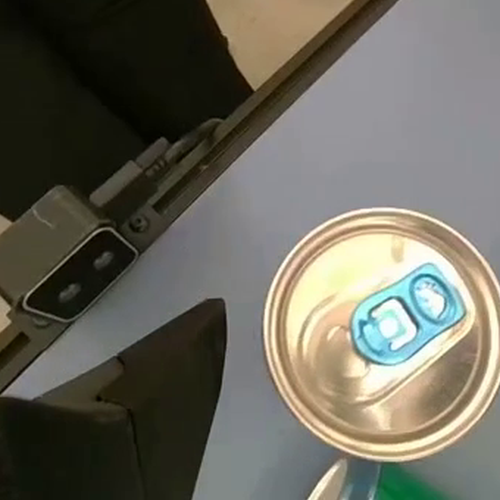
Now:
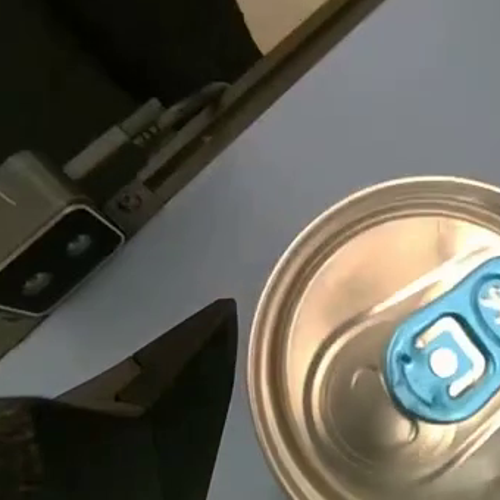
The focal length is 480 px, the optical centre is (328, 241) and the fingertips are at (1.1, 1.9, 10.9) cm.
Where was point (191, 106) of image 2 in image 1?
[191, 141]
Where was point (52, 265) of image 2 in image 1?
[81, 277]
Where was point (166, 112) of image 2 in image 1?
[172, 147]
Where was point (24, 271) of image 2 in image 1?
[60, 283]
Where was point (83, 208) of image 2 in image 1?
[108, 229]
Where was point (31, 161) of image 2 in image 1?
[65, 192]
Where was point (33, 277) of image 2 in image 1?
[66, 288]
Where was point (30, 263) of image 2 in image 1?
[65, 276]
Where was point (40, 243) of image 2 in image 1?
[74, 259]
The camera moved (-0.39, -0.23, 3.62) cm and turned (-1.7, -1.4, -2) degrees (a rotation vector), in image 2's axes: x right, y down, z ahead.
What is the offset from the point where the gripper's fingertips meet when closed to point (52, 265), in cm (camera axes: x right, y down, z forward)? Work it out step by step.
In image 1: (81, 277)
Lens distortion: small
Corrected for the turn = (81, 277) rotated by (1.7, 1.4, 2) degrees = (95, 254)
Shift in x = 95 - 52 = 43 px
Pixels from centre = 95 - 328 = -233 px
Depth = (focal length * move right - pixels from centre * move ahead) / shift = (480 * (-0.39) - (-233) * 3.62) / 43 = (-187.2 - (-843.46)) / 43 = 656.26 / 43 = 15.3 cm
Right of the camera = (x - centre x) * depth / focal length = (52 - 328) * 15.3 / 480 = -8.8 cm
Down from the camera = (y - centre y) * depth / focal length = (265 - 241) * 15.3 / 480 = 0.8 cm
Offset = (right, down, depth) - fingertips = (-8.8, 0.8, 15.3) - (1.1, 1.9, 10.9) = (-9.9, -1.1, 4.4) cm
Is that point where the fingertips would close? no
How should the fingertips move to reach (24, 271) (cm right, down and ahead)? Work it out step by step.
In image 1: (60, 283)
Lens distortion: small
Corrected for the turn = (60, 283) rotated by (1.7, 1.4, 2) degrees = (75, 259)
Shift in x = 75 - 24 = 51 px
Pixels from centre = 75 - 328 = -253 px
Depth = (focal length * move right - pixels from centre * move ahead) / shift = (480 * (-0.39) - (-253) * 3.62) / 51 = (-187.2 - (-915.86)) / 51 = 728.66 / 51 = 14.3 cm
Right of the camera = (x - centre x) * depth / focal length = (24 - 328) * 14.3 / 480 = -9.1 cm
Down from the camera = (y - centre y) * depth / focal length = (271 - 241) * 14.3 / 480 = 0.9 cm
Offset = (right, down, depth) - fingertips = (-9.1, 0.9, 14.3) - (1.1, 1.9, 10.9) = (-10.2, -1.0, 3.4) cm
Is that point where the fingertips would close? no
